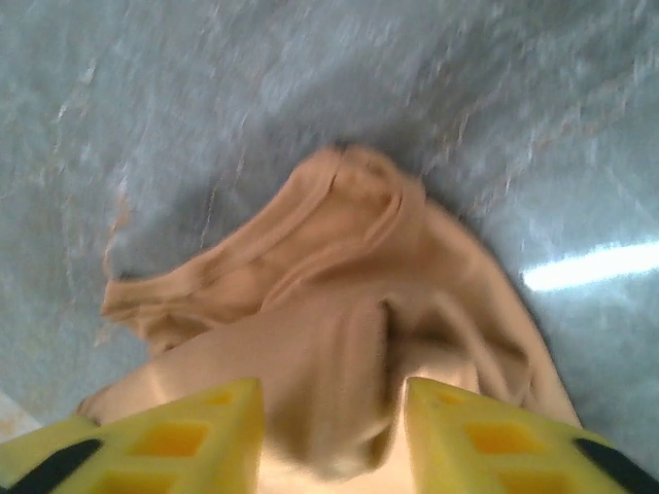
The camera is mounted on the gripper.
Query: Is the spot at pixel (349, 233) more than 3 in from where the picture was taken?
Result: yes
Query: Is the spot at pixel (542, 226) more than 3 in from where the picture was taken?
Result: yes
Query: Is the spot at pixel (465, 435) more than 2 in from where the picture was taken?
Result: yes
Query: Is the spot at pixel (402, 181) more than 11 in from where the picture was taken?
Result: no
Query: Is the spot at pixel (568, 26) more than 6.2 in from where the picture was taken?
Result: no
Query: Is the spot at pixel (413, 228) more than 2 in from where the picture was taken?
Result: yes
